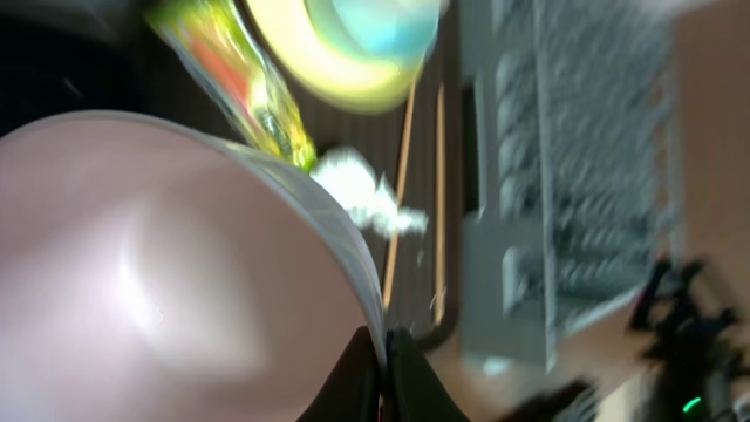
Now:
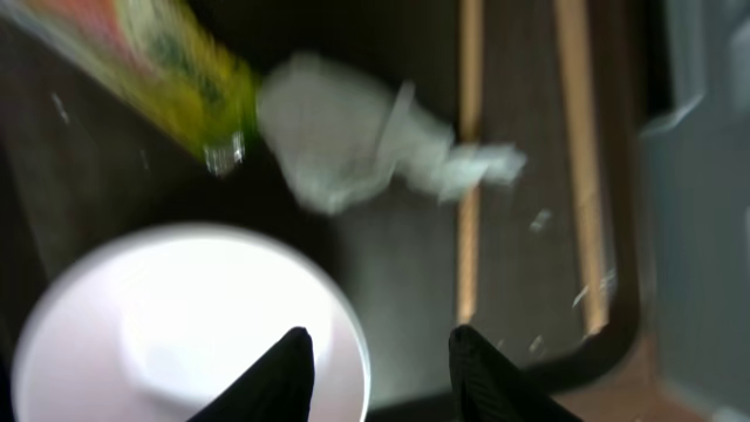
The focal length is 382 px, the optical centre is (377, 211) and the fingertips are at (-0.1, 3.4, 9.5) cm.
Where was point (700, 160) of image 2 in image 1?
[486, 235]
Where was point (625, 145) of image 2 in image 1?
[457, 225]
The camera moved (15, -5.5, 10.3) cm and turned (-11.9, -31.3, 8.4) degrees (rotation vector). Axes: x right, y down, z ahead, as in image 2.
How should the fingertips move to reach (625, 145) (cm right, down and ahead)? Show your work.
Same point in image 1: (457, 225)
Lens distortion: small
With the camera's turn undone = (457, 225) rotated by (11.9, 31.3, -8.4) degrees = (735, 98)
Shift in x = 735 - 625 = 110 px
Pixels from centre = 735 - 377 = 358 px
Depth = (focal length * move right - pixels from centre * move ahead) / shift = (382 * 15 - 358 * 10.3) / 110 = (5730 - 3687.4) / 110 = 2042.6 / 110 = 18.6 cm
Right of the camera = (x - centre x) * depth / focal length = (625 - 377) * 18.6 / 382 = 12.1 cm
Down from the camera = (y - centre y) * depth / focal length = (145 - 211) * 18.6 / 382 = -3.2 cm
Offset = (right, down, depth) - fingertips = (12.1, -3.2, 18.6) - (-0.1, 3.4, 9.5) = (12.2, -6.6, 9.1) cm
Between the fingers? no
